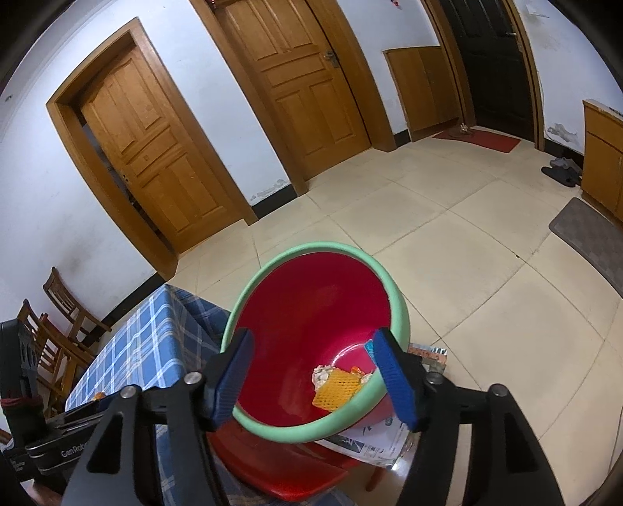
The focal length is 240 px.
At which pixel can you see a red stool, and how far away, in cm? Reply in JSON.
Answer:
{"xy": [273, 463], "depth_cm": 22.8}

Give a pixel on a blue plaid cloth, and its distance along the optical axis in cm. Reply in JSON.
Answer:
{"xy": [148, 343], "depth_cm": 32.4}

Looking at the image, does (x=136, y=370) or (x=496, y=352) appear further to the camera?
(x=496, y=352)

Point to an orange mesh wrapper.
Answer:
(337, 387)

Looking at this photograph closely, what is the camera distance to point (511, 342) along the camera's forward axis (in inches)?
20.76

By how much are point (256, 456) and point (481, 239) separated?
1070 millimetres

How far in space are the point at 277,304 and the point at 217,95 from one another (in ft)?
5.14

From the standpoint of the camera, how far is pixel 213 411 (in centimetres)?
6.6

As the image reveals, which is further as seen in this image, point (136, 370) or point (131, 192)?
point (131, 192)

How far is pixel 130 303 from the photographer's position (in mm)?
1786

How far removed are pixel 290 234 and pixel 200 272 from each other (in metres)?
0.75

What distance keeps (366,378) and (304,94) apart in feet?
6.55

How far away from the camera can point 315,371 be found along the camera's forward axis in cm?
43.0

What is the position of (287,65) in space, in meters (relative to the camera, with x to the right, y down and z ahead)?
(-0.191, -1.610, 1.357)

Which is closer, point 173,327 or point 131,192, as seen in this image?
point 173,327

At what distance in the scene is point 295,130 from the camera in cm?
170.5

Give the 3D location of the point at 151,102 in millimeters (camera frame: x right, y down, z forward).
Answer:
(-1221, -1279, 1165)

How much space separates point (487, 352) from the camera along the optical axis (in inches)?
21.85

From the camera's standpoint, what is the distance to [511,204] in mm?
878

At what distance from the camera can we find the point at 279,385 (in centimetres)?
36.6
